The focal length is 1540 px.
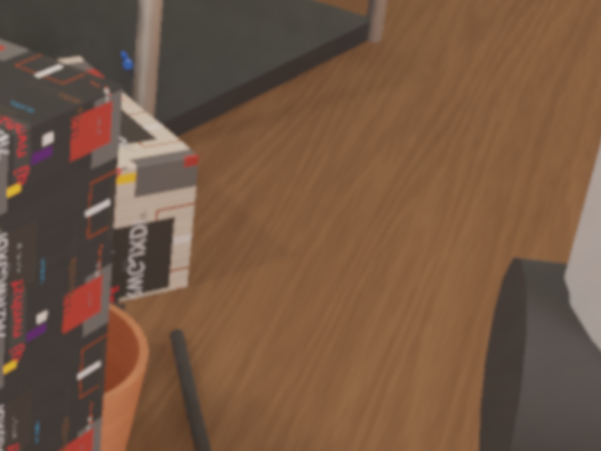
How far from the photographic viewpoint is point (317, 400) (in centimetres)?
67.9

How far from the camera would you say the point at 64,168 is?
38.1 cm

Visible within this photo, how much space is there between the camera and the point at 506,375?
0.459 m

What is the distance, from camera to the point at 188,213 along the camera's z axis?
73.1 centimetres

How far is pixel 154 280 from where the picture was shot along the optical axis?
0.738 metres

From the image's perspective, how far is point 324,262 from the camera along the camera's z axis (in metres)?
0.790

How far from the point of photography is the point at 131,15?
1029 mm
